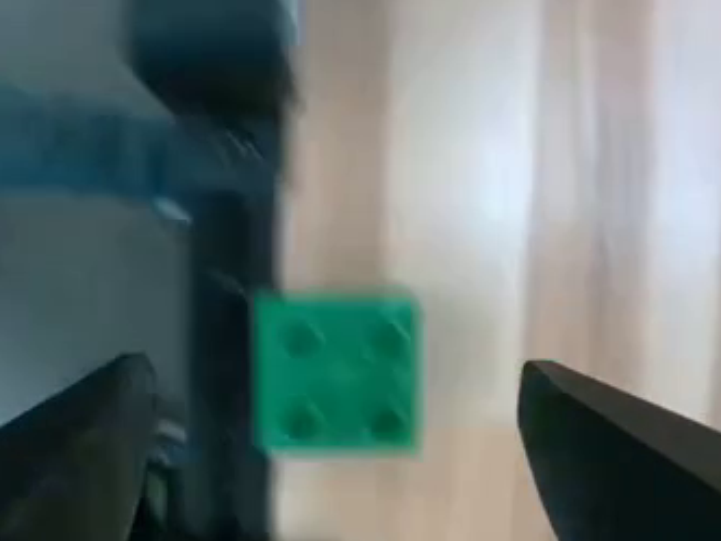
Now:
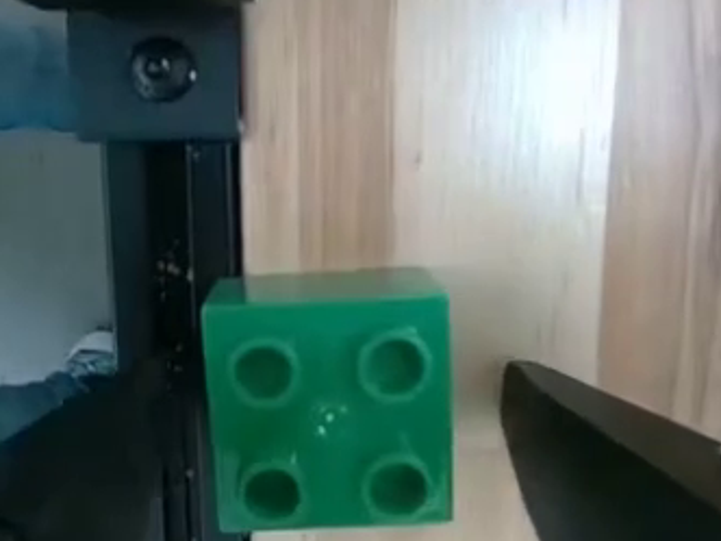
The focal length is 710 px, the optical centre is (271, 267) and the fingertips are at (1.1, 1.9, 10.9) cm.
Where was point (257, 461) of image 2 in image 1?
[290, 401]
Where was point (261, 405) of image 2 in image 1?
[296, 361]
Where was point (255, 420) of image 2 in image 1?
[291, 372]
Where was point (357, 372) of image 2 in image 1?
[360, 345]
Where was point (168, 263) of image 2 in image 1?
[227, 274]
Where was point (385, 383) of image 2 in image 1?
[378, 353]
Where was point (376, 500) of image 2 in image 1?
[370, 431]
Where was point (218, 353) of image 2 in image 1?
[267, 327]
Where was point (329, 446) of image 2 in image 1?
[339, 393]
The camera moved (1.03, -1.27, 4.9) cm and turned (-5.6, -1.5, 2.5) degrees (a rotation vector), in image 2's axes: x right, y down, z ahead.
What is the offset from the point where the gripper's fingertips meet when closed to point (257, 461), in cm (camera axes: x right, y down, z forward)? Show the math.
Match in image 1: (290, 401)
Lens distortion: small
With the camera's turn undone = (290, 401) rotated by (5.6, 1.5, -2.5) degrees = (313, 329)
Parallax in y = 329 − 461 = -132 px
Pixels from centre = 329 − 267 = 62 px
Depth = (focal length × move down − pixels from centre × move ahead) ÷ parallax = (710 × (-1.27) − 62 × 4.9) ÷ (-132) = (-901.7 − 303.8) ÷ (-132) = -1205.5 ÷ (-132) = 9.1 cm
Right of the camera = (x − centre x) × depth ÷ focal length = (257 − 271) × 9.1 ÷ 710 = -0.2 cm
Down from the camera = (y − centre y) × depth ÷ focal length = (461 − 267) × 9.1 ÷ 710 = 2.5 cm
From the fingertips = (right, down, depth) − fingertips = (-0.2, 2.5, 9.1) − (1.1, 1.9, 10.9) = (-1.3, 0.6, -1.8) cm
If I closed now, would that point be between the fingertips? yes
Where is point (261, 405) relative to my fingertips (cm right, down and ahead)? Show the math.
Match in image 1: (296, 361)
Lens distortion: small
With the camera's turn undone = (296, 361) rotated by (5.6, 1.5, -2.5) degrees = (317, 290)
Parallax in y = 290 − 405 = -115 px
Pixels from centre = 290 − 267 = 23 px
Depth = (focal length × move down − pixels from centre × move ahead) ÷ parallax = (710 × (-1.27) − 23 × 4.9) ÷ (-115) = (-901.7 − 112.7) ÷ (-115) = -1014.4 ÷ (-115) = 8.8 cm
Right of the camera = (x − centre x) × depth ÷ focal length = (261 − 271) × 8.8 ÷ 710 = -0.1 cm
Down from the camera = (y − centre y) × depth ÷ focal length = (405 − 267) × 8.8 ÷ 710 = 1.7 cm
From the fingertips = (right, down, depth) − fingertips = (-0.1, 1.7, 8.8) − (1.1, 1.9, 10.9) = (-1.2, -0.2, -2.1) cm
If I closed now, would that point be between the fingertips? yes
